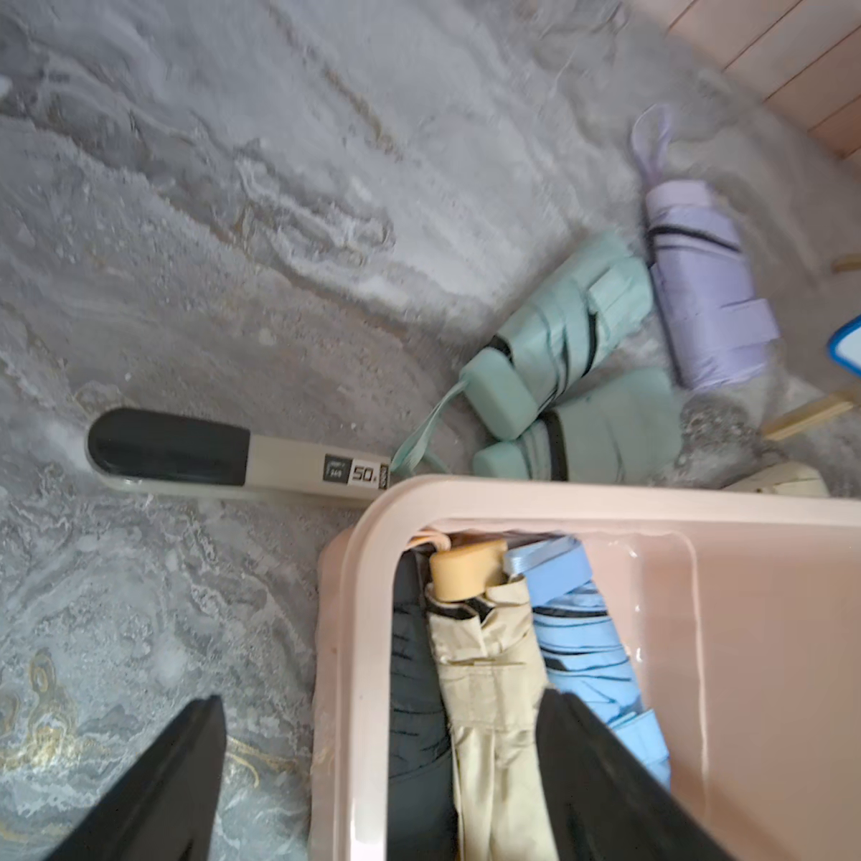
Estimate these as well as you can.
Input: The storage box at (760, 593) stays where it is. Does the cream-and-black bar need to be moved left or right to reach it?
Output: Right.
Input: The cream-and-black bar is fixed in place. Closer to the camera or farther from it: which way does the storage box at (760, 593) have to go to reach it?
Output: Closer.
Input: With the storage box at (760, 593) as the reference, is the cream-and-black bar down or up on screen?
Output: Up.
